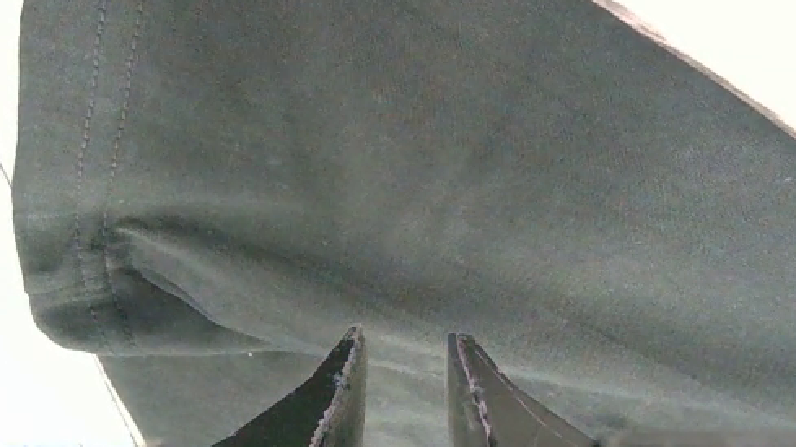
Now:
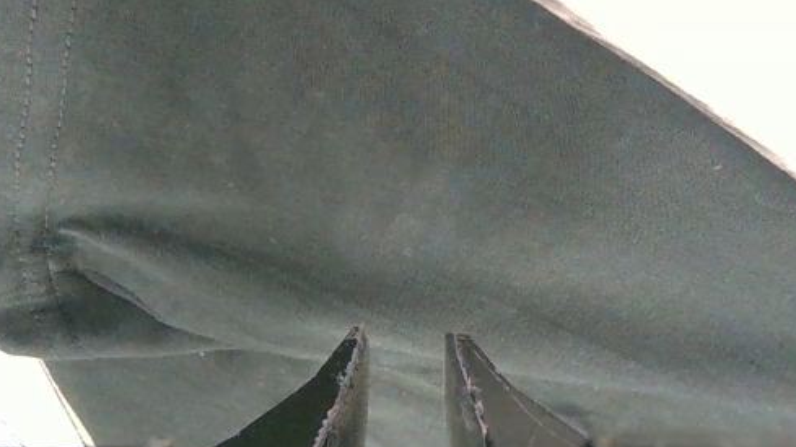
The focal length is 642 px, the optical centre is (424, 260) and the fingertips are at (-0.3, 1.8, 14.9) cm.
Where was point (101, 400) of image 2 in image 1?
[152, 397]
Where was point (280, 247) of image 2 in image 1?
[332, 251]
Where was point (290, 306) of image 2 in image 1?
[340, 310]
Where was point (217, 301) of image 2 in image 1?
[267, 302]
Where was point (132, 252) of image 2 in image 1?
[186, 252]
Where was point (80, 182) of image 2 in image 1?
[139, 183]
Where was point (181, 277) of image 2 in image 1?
[233, 277]
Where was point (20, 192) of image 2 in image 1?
[81, 191]
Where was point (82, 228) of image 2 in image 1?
[139, 227]
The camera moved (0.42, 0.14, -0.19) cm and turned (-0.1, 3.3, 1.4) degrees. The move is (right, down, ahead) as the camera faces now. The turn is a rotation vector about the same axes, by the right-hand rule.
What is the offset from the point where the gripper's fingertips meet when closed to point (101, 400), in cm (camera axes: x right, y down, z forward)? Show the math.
Same point in image 1: (152, 397)
Lens distortion: small
Without the rotation = (152, 397) rotated by (0.1, -3.3, -1.4) degrees = (111, 407)
Shift in x = 111 - 101 = 10 px
Pixels from centre = 111 - 424 = -313 px
Depth = (focal length * move right - pixels from centre * move ahead) / shift = (642 * 0.42 - (-313) * (-0.19)) / 10 = (269.64 - 59.47) / 10 = 210.17 / 10 = 21.0 cm
Right of the camera = (x - centre x) * depth / focal length = (101 - 424) * 21.0 / 642 = -10.6 cm
Down from the camera = (y - centre y) * depth / focal length = (400 - 260) * 21.0 / 642 = 4.6 cm
From the fingertips = (right, down, depth) - fingertips = (-10.6, 4.6, 21.0) - (-0.3, 1.8, 14.9) = (-10.3, 2.8, 6.1) cm
Between the fingers? no
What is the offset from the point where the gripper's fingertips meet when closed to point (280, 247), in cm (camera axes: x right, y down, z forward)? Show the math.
Same point in image 1: (332, 251)
Lens distortion: small
Without the rotation = (332, 251) rotated by (0.1, -3.3, -1.4) degrees = (294, 253)
Shift in x = 294 - 280 = 14 px
Pixels from centre = 294 - 424 = -130 px
Depth = (focal length * move right - pixels from centre * move ahead) / shift = (642 * 0.42 - (-130) * (-0.19)) / 14 = (269.64 - 24.7) / 14 = 244.94 / 14 = 17.5 cm
Right of the camera = (x - centre x) * depth / focal length = (280 - 424) * 17.5 / 642 = -3.9 cm
Down from the camera = (y - centre y) * depth / focal length = (247 - 260) * 17.5 / 642 = -0.4 cm
From the fingertips = (right, down, depth) - fingertips = (-3.9, -0.4, 17.5) - (-0.3, 1.8, 14.9) = (-3.6, -2.2, 2.6) cm
Between the fingers? no
